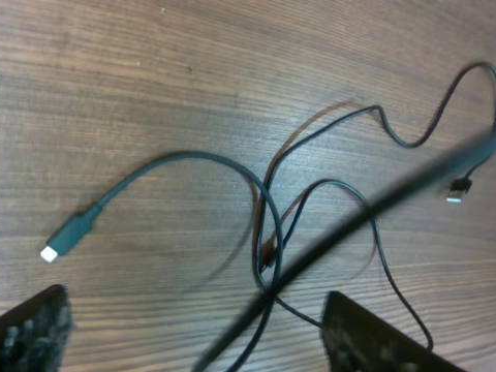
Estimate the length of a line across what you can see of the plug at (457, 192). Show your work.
Real size ≈ 2.6 cm
Endpoints: (453, 201), (464, 178)
Apparent size = √((464 − 453)² + (201 − 178)²) = 25 px
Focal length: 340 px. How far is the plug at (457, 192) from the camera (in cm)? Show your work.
Depth = focal length × real size ÷ apparent size = 340 × 2.6 ÷ 25 = 35.4 cm
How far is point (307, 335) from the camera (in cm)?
29.0
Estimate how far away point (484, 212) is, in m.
0.38
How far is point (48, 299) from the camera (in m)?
0.08
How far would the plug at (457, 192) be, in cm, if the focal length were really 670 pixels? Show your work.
Depth = focal length × real size ÷ apparent size = 670 × 2.6 ÷ 25 = 69.7 cm
